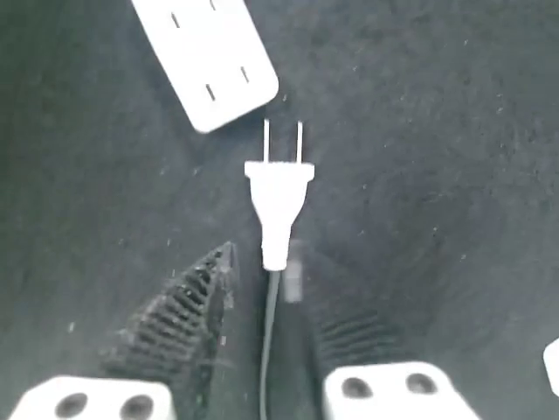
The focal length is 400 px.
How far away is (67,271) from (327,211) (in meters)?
0.10

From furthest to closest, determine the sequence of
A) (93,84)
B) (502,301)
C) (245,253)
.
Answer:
(502,301) > (245,253) > (93,84)

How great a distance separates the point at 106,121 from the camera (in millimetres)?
131

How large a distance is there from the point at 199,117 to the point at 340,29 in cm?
6.3

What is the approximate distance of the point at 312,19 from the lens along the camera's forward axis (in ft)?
0.46

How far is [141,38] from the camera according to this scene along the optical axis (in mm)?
129

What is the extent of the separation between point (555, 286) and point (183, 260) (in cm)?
17.1

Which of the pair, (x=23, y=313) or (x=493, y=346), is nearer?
(x=23, y=313)

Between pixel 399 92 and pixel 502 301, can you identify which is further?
pixel 502 301

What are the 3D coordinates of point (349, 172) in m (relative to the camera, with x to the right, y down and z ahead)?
(0.029, -0.012, 0.153)

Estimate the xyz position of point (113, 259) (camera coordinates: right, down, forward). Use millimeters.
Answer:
(-56, 19, 138)

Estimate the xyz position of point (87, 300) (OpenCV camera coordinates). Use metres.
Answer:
(-0.065, 0.034, 0.139)

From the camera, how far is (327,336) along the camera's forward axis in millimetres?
90

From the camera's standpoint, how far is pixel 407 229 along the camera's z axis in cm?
16.3

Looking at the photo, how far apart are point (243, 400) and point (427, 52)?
0.15 m

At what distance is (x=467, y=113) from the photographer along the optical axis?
0.16 m

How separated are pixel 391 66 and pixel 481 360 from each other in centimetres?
13.8

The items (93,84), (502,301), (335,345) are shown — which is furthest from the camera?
(502,301)

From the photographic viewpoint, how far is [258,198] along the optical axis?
5.42 inches

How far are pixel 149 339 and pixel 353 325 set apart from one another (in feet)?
0.15

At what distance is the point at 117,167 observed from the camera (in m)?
0.13

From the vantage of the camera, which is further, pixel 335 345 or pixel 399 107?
pixel 399 107

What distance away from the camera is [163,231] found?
0.461ft
